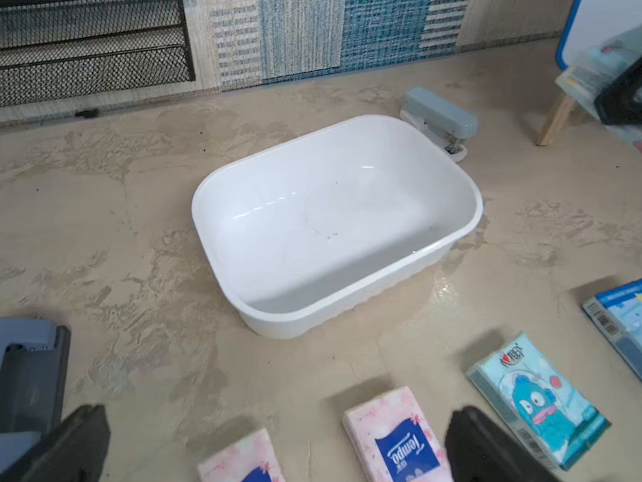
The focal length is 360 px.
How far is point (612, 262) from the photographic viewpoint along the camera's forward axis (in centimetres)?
38.0

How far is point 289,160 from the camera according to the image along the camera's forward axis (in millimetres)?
366

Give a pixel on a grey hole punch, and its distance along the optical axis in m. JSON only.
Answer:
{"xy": [5, 397], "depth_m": 0.255}

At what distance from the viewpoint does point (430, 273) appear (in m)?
0.36

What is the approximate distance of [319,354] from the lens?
12.12 inches

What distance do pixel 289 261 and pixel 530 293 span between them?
8.74 inches

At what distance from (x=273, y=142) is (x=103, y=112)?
25.8 cm

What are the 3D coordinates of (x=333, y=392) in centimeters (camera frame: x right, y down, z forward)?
(0.7, 11.0, 29.2)

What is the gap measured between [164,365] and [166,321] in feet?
0.12

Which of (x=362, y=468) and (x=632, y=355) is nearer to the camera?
(x=362, y=468)

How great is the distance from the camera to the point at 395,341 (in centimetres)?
32.0

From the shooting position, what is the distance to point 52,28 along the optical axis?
41.1cm

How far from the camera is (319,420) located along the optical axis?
281mm

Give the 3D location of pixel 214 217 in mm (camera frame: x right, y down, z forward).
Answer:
(-106, -22, 340)

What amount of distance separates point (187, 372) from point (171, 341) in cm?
3.1

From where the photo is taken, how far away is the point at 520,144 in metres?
0.47

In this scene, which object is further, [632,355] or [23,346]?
[632,355]

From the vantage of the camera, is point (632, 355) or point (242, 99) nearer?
point (632, 355)
